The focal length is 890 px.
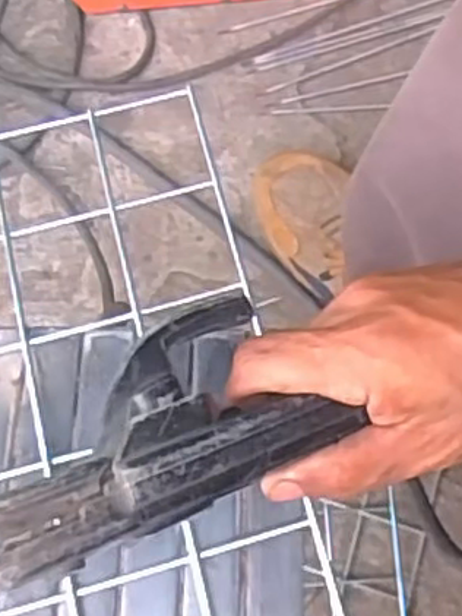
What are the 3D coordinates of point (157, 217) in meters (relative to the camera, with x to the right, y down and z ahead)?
(-0.071, -0.088, 0.860)

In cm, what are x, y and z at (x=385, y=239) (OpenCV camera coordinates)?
(10.3, -4.6, 59.2)

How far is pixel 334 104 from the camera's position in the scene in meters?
0.897

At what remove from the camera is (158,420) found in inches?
11.95

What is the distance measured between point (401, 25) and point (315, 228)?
0.968 ft

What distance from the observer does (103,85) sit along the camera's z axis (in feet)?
2.927

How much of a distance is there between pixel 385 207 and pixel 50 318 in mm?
380

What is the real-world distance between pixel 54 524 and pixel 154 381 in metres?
0.059

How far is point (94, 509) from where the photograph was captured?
285 mm

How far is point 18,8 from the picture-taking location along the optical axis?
93.9cm

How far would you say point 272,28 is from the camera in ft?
3.034

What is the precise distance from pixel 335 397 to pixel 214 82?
0.641 metres

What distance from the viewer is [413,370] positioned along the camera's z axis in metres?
0.313

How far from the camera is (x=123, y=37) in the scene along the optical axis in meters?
0.927

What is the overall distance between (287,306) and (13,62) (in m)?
0.384

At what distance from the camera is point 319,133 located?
0.886m

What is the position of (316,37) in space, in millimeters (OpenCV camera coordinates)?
(91, -287, 922)

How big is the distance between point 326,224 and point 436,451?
0.468 meters
